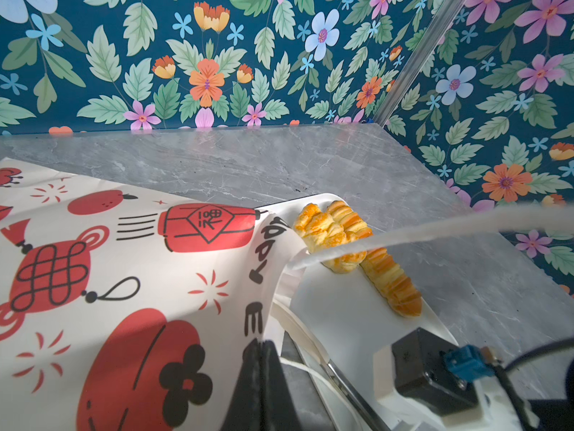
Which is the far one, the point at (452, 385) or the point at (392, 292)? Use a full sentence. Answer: Measured from the camera, the farther of the point at (452, 385) and the point at (392, 292) is the point at (392, 292).
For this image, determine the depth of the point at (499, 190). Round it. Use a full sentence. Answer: From the viewpoint of this photo, the point at (499, 190) is 66 cm away.
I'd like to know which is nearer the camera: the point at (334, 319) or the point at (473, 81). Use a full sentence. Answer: From the camera's viewpoint, the closer of the point at (334, 319) and the point at (473, 81) is the point at (334, 319).
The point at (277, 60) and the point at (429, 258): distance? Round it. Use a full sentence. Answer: A string stretched from the point at (277, 60) to the point at (429, 258) would measure 48 cm.
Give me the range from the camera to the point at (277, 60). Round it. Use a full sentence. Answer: The point at (277, 60) appears at a camera distance of 51 cm.
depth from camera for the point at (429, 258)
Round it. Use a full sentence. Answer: The point at (429, 258) lies at roughly 47 cm from the camera.
